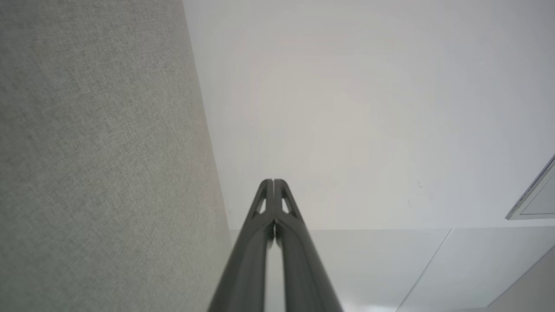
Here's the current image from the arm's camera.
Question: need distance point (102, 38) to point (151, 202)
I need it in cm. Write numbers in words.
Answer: Fifteen centimetres.

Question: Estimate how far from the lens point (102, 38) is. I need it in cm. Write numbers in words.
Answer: Sixteen centimetres.

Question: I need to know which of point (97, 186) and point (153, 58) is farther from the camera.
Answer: Point (153, 58).

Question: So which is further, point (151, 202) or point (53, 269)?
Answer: Point (151, 202).

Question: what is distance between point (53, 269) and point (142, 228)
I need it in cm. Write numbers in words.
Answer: Eight centimetres.

